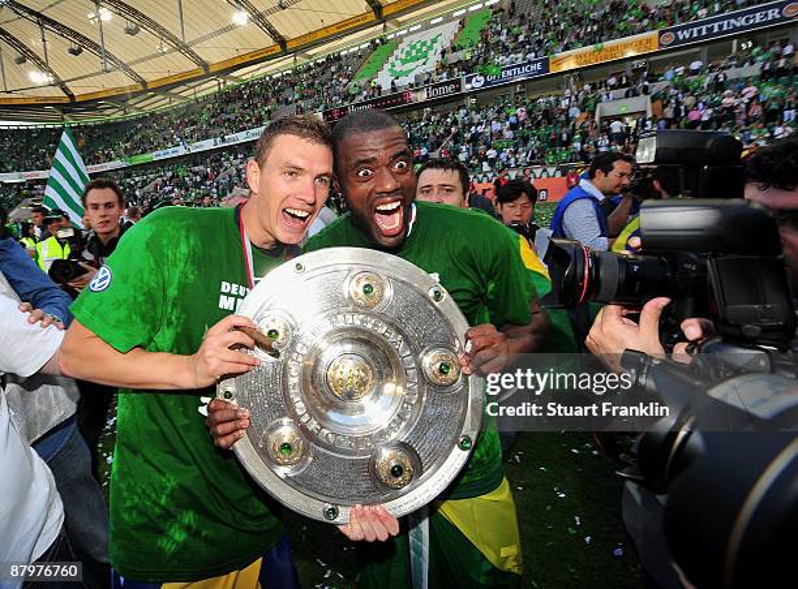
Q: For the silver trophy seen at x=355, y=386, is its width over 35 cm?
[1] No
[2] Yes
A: 2
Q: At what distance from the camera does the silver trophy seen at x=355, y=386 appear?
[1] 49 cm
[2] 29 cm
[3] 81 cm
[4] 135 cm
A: 4
